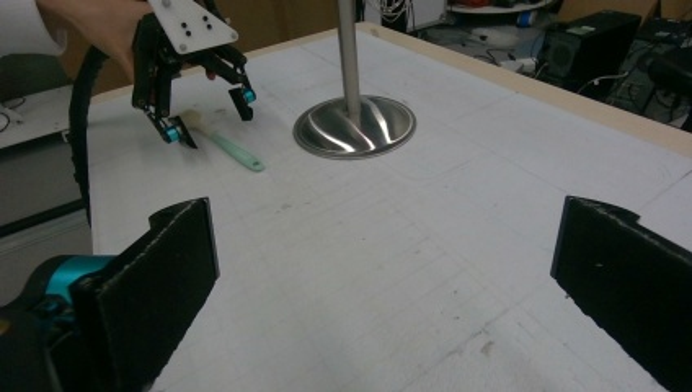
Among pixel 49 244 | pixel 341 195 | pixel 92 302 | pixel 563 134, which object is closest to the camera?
pixel 92 302

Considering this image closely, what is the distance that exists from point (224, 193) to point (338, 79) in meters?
0.279

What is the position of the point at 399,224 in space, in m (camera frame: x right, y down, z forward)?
(0.044, 0.025, 0.298)

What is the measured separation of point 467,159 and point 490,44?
7.670 ft

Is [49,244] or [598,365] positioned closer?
[598,365]

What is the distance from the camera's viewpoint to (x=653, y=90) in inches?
53.70

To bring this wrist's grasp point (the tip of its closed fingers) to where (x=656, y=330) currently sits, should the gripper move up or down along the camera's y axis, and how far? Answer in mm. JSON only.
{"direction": "down", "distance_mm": 18}

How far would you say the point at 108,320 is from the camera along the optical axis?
0.052m

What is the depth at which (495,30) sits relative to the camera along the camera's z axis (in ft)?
8.315

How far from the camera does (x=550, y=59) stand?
151.2 centimetres

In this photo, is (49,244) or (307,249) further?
(49,244)

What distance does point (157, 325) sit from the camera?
0.210 feet

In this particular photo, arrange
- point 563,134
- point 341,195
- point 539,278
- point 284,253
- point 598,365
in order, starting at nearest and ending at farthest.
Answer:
1. point 598,365
2. point 539,278
3. point 284,253
4. point 341,195
5. point 563,134

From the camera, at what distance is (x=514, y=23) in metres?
2.618

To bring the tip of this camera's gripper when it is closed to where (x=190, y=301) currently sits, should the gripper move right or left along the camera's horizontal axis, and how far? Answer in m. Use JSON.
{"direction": "left", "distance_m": 0.042}

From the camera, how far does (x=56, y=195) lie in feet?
4.653

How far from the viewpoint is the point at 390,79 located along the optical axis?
523 millimetres

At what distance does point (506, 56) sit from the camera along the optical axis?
2.163 metres

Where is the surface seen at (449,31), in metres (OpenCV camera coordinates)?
(0.761, -1.201, 2.599)

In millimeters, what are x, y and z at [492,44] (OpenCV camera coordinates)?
(959, -988, 2322)

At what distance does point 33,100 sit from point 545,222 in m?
2.673

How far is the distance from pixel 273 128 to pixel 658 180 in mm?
394

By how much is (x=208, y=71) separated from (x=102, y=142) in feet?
0.615

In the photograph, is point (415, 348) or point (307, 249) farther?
point (307, 249)

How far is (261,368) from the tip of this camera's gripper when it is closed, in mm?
155

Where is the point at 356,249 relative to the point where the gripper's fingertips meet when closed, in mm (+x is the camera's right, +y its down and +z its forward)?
(-1, 36, 169)

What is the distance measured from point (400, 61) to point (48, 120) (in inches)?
80.04
